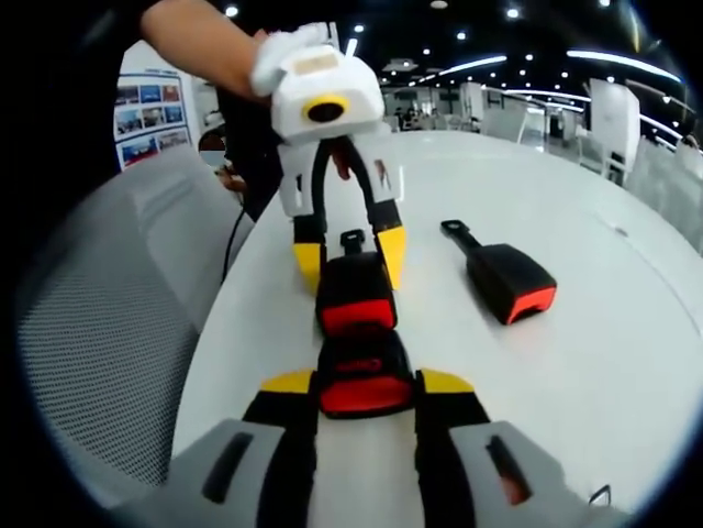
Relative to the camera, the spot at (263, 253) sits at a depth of 11 inches.
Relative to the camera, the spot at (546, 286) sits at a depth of 5 inches.
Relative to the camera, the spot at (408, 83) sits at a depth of 178 inches.
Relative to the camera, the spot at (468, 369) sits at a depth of 5 inches.
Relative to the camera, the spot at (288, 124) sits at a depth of 5 inches.
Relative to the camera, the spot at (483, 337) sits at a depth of 5 inches.
